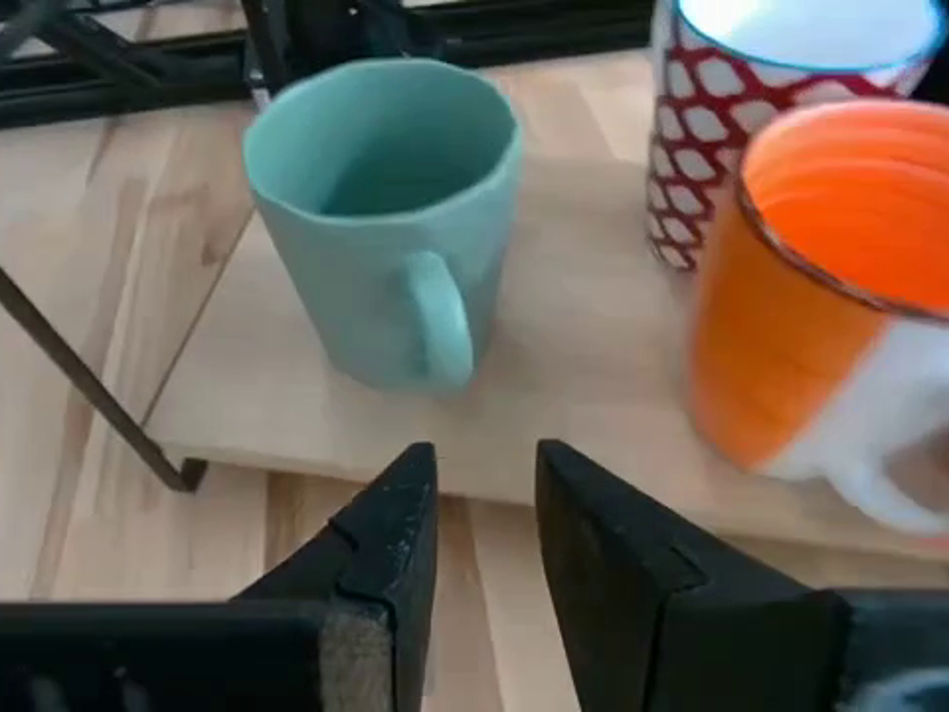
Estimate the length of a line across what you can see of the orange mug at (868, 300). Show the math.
Physical size ~ 12.4 cm
Endpoints: (868, 99), (868, 515)
Apparent size = 515 - 99 = 416 px
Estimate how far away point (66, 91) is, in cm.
47.9
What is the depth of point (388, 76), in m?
0.226
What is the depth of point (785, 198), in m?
0.199
